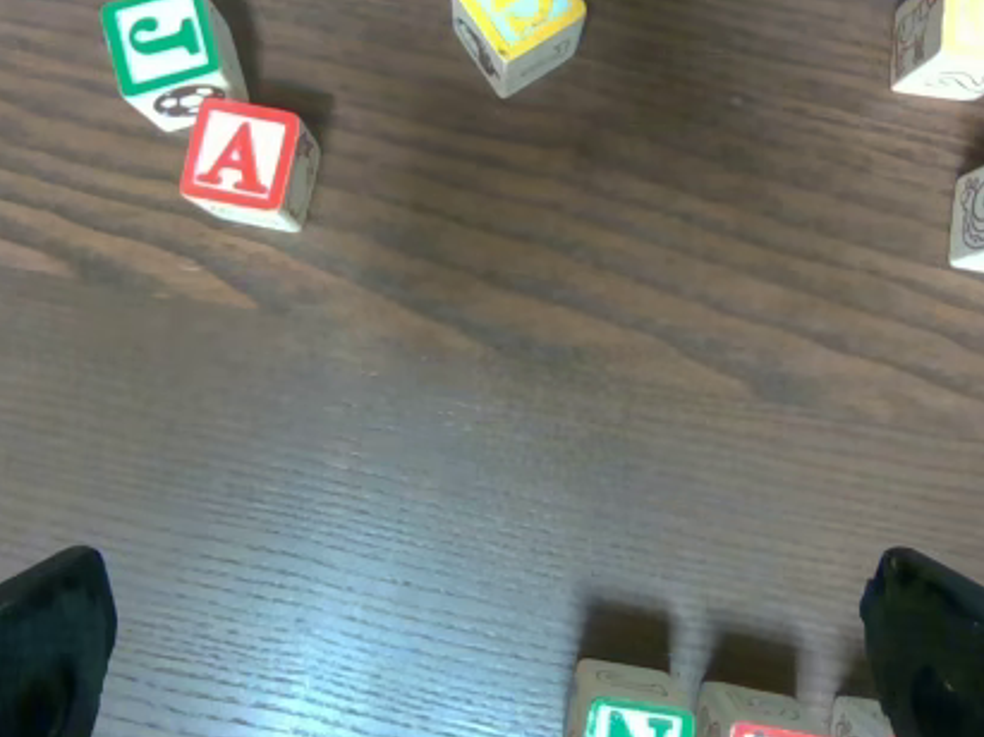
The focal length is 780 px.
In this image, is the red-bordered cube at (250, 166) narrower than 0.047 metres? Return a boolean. True
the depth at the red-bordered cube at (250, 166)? 0.222 metres.
